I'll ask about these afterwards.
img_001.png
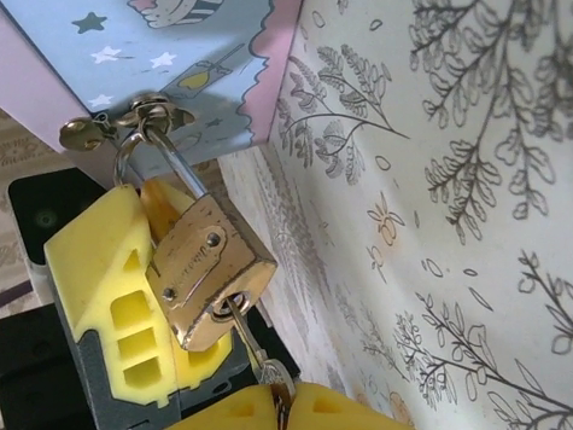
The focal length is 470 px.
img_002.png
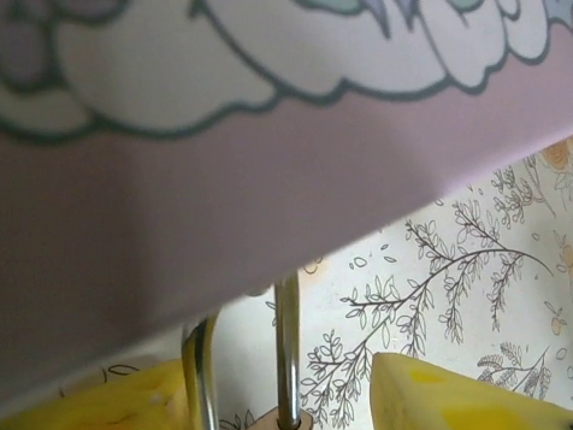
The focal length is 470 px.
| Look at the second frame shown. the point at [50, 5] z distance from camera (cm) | 2.1 |
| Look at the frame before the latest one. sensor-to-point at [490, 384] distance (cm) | 8.1 |
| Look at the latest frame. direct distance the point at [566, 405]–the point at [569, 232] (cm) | 8.7 |
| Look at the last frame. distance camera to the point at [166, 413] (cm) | 7.1 |
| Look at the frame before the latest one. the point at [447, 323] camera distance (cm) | 9.1 |
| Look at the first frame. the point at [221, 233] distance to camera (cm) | 11.3 |
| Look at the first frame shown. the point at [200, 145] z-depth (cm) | 20.1 |
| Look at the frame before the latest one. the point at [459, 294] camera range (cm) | 8.3 |
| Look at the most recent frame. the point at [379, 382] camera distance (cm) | 8.5 |
